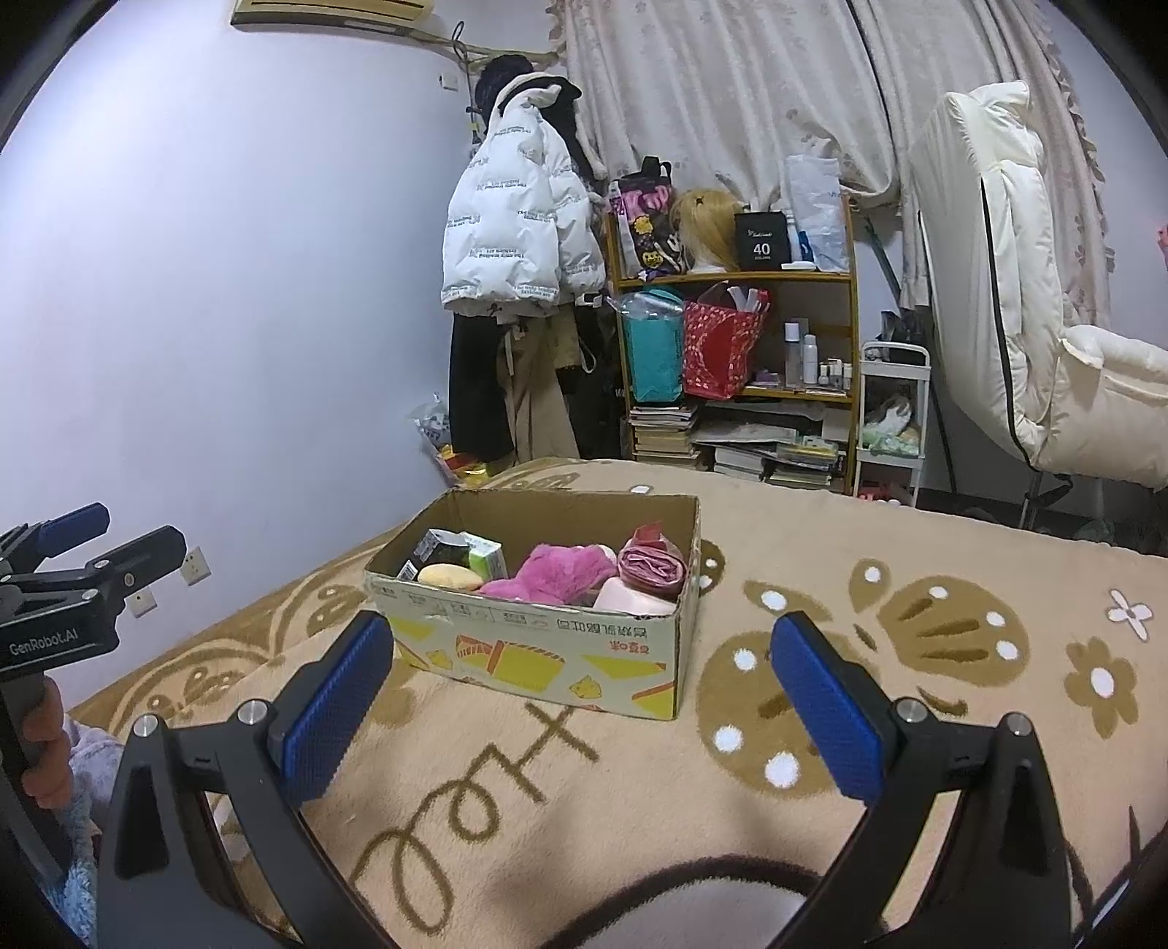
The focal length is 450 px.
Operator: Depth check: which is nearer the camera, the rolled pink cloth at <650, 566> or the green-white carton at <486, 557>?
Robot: The rolled pink cloth
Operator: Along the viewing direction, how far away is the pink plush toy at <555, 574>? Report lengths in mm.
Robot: 319 millimeters
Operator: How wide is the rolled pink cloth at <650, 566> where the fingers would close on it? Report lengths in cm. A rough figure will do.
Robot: 5 centimeters
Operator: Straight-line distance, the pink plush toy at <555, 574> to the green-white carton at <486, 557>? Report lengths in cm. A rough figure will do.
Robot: 8 centimeters
